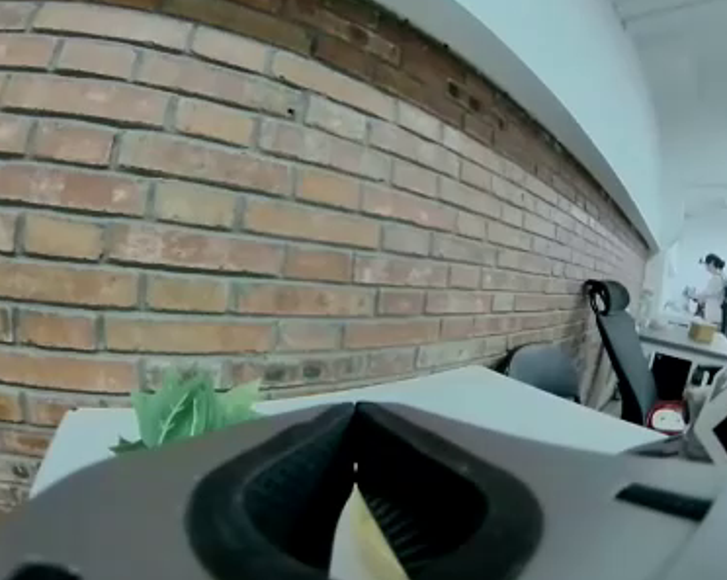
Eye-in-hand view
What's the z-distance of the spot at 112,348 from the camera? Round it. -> The camera is 31 cm from the spot at 112,348.
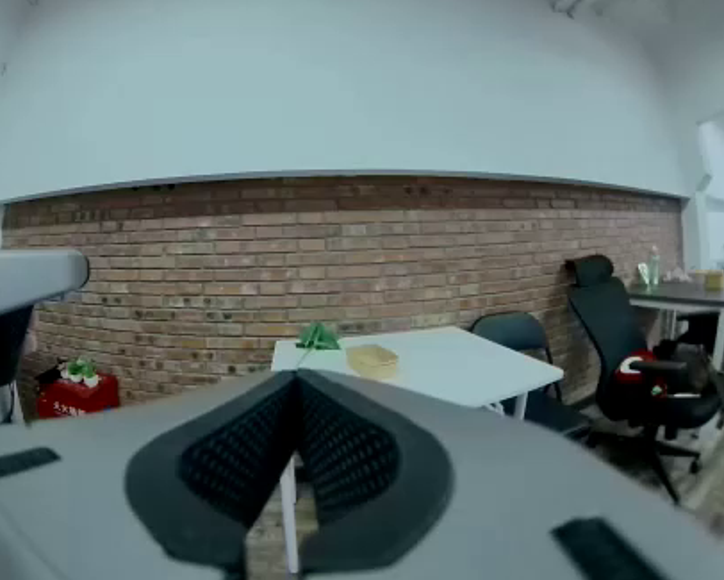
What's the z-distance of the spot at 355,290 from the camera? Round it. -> The camera is 114 cm from the spot at 355,290.
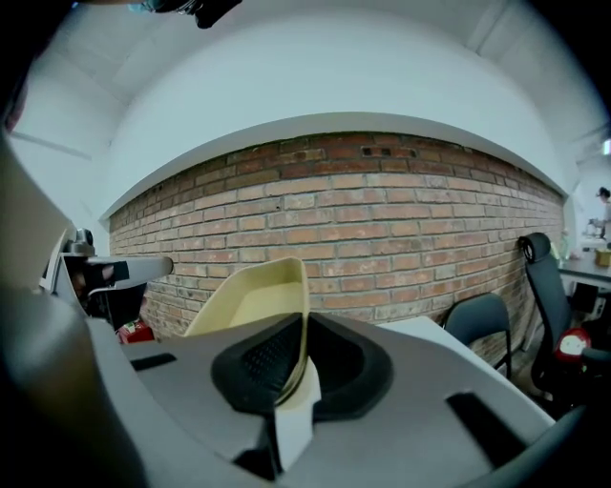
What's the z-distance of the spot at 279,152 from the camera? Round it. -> The camera is 48 cm from the spot at 279,152.
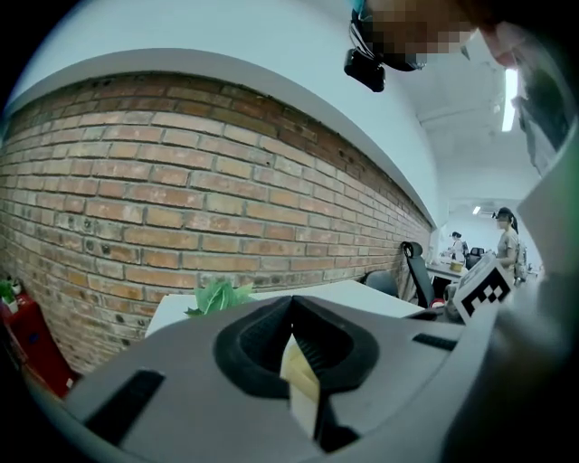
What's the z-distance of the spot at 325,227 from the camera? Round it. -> The camera is 56 cm from the spot at 325,227.
